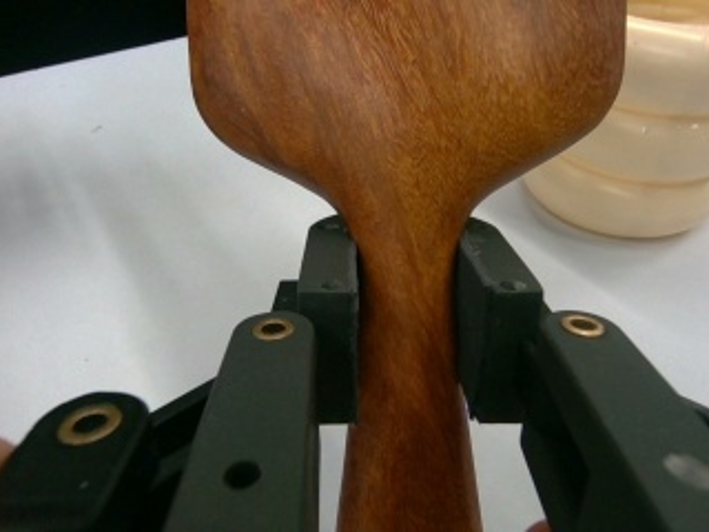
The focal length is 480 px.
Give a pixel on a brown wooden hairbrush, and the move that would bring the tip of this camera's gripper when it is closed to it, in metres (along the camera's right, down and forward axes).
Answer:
(406,100), offset (-0.002, -0.037, -0.023)

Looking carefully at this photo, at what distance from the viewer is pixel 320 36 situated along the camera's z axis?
8.8cm

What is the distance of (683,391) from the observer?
0.176 metres

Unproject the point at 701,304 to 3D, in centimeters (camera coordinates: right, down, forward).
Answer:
(15.2, 1.7, 20.7)

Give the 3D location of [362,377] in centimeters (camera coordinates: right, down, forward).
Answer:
(0.2, 2.1, 9.3)

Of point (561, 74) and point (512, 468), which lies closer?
point (561, 74)

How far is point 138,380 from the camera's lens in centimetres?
19.0

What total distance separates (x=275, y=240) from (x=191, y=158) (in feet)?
0.353

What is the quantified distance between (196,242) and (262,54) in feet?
0.575

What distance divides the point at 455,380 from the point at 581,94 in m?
0.060

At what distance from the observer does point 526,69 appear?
0.089 m

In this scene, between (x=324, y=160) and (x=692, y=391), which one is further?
(x=692, y=391)

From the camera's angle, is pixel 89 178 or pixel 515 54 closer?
pixel 515 54

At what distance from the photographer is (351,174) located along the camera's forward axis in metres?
0.093

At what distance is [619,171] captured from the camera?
0.215 meters

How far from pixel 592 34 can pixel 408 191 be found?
45 millimetres

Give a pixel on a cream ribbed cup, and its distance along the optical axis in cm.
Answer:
[672,123], 19.7 cm

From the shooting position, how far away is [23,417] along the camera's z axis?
0.591 ft

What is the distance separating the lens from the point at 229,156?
314mm
